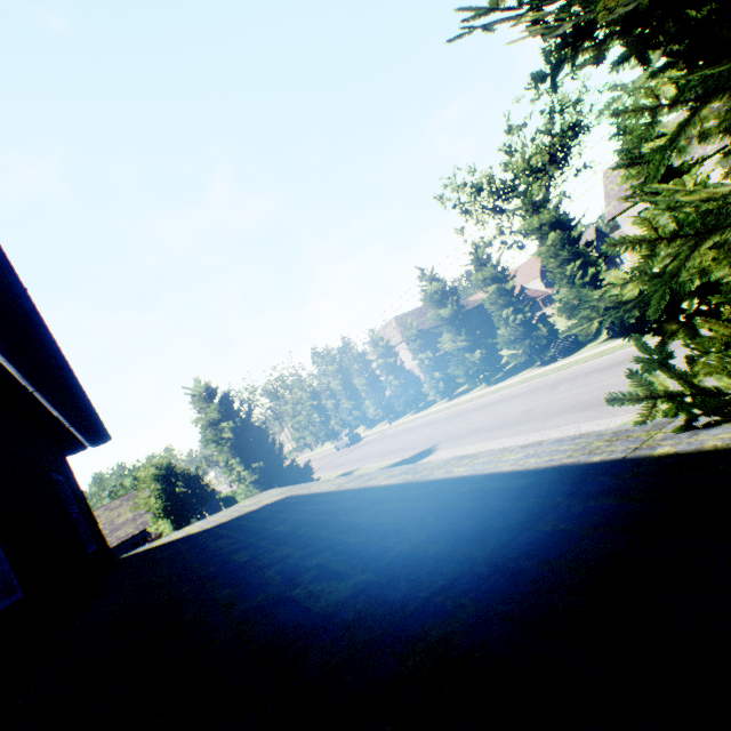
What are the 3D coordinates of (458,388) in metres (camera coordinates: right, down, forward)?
(10.17, 2.56, 39.94)

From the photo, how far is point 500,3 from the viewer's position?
3.40 meters

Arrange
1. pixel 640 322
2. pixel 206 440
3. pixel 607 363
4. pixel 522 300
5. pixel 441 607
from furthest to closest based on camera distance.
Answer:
pixel 522 300 > pixel 206 440 > pixel 607 363 > pixel 640 322 > pixel 441 607

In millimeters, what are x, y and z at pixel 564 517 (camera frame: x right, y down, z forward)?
(1123, 859, 2059)

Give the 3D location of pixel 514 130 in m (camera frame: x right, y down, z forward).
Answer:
(14.45, -22.76, 35.44)

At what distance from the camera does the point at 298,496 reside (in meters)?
8.53

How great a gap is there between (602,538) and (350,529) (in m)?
2.38

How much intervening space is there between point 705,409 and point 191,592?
449 centimetres

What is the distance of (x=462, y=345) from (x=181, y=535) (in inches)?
1040

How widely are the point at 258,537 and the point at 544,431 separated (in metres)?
12.4

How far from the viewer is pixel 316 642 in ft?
5.41

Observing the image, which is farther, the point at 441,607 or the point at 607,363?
the point at 607,363

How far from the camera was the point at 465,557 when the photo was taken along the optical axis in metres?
1.99

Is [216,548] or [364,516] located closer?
[364,516]

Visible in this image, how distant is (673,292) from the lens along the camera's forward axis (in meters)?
3.60

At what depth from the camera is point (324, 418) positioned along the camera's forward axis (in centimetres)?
5859

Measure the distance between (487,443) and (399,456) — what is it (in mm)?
8607

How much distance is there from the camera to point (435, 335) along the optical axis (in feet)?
171

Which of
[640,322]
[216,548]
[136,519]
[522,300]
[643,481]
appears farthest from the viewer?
[136,519]

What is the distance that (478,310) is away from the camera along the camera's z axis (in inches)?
2299

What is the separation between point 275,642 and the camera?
1784 mm

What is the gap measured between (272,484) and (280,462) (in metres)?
1.41
